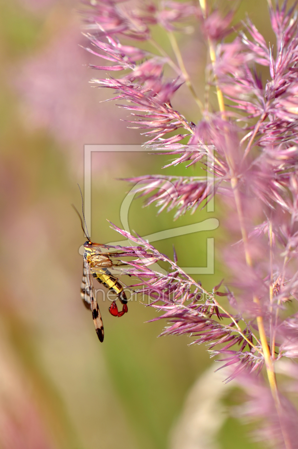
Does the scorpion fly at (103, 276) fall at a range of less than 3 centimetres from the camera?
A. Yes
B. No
B

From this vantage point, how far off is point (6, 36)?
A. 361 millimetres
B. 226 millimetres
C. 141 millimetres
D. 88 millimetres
D

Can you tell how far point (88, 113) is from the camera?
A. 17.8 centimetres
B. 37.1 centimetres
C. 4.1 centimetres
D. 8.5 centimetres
D

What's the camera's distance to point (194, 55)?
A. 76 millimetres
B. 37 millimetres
A

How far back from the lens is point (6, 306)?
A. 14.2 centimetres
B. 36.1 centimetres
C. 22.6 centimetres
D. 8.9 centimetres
D

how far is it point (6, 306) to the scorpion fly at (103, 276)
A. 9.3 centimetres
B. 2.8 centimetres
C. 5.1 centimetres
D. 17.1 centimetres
B

